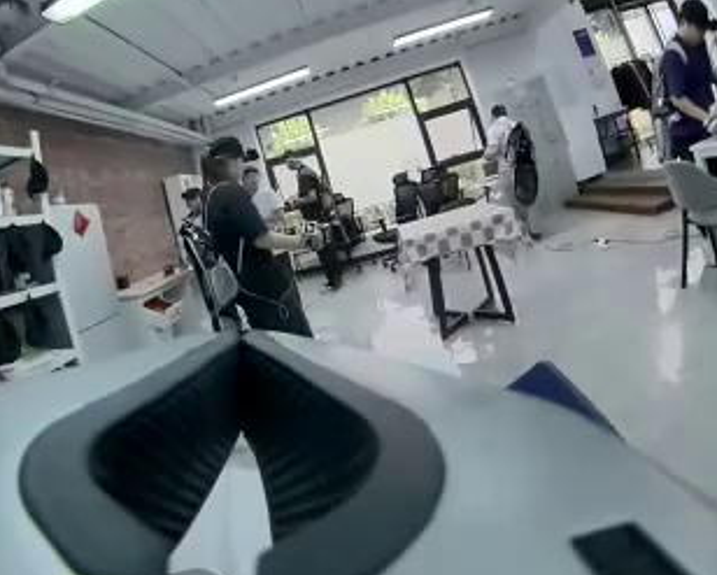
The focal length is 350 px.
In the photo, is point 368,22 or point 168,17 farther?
point 368,22

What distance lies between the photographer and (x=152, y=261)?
361.4cm

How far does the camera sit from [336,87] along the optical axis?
13.451 feet

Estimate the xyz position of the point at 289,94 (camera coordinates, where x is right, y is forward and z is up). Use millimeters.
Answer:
(-799, 4083, 2492)

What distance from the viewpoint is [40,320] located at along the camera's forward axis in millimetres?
1437

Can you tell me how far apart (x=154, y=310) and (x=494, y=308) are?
2.62 metres

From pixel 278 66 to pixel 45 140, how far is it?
2754 mm

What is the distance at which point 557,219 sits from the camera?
4463 millimetres

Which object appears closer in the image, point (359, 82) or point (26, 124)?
point (26, 124)

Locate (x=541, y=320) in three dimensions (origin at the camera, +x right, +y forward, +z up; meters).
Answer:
(1.208, 2.451, -0.258)

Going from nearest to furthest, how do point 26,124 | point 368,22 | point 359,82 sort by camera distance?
1. point 26,124
2. point 368,22
3. point 359,82

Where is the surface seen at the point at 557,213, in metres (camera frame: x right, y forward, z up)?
(2.737, 4.772, 0.843)

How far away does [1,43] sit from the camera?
3.868 ft

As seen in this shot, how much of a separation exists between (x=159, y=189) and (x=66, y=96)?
1.97 meters

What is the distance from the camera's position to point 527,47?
4086 mm

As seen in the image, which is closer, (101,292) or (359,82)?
(101,292)

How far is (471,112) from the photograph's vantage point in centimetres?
431.4

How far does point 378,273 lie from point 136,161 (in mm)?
3276

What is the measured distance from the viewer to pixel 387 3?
286.0 cm

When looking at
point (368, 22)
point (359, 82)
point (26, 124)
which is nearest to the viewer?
point (26, 124)

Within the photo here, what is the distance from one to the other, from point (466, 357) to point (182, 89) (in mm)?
3694

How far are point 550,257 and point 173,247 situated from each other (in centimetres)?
419.9

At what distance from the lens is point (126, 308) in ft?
8.23
